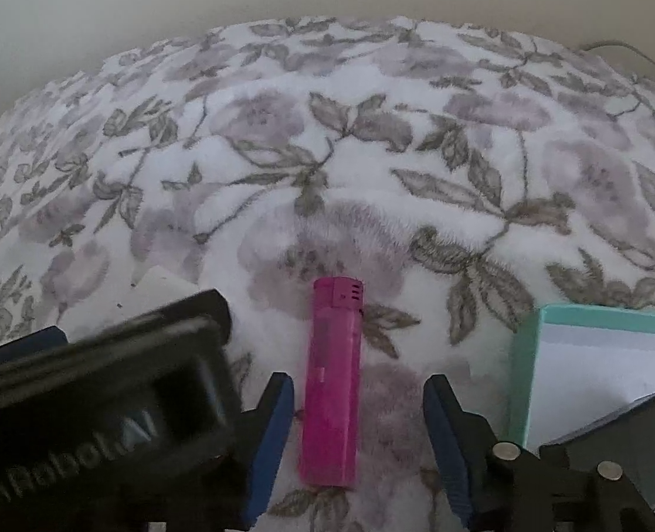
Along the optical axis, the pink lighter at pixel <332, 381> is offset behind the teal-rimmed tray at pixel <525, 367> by 0.022 m.
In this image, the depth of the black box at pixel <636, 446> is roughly 0.073 m.
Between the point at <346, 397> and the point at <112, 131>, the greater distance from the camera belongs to the point at <112, 131>.
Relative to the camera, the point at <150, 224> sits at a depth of 0.191 m.
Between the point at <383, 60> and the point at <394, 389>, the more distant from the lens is the point at <383, 60>.
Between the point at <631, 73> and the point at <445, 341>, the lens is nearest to the point at <445, 341>.
